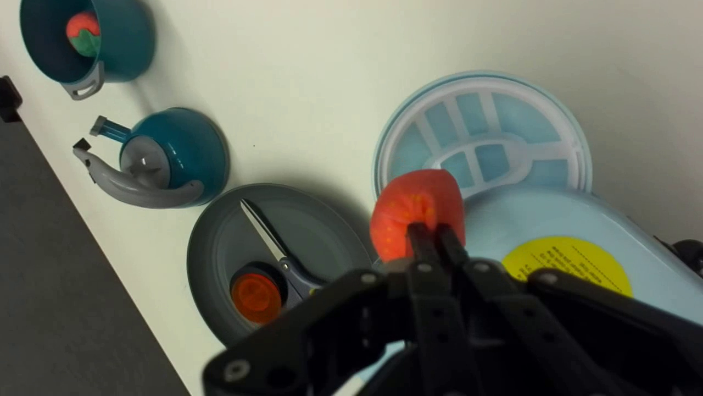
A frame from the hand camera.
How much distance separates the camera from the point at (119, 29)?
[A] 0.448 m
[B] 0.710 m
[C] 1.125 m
[A]
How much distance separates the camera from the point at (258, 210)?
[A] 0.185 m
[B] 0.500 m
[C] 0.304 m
[B]
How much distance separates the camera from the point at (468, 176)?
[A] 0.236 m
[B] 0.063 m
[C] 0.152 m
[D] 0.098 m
[A]
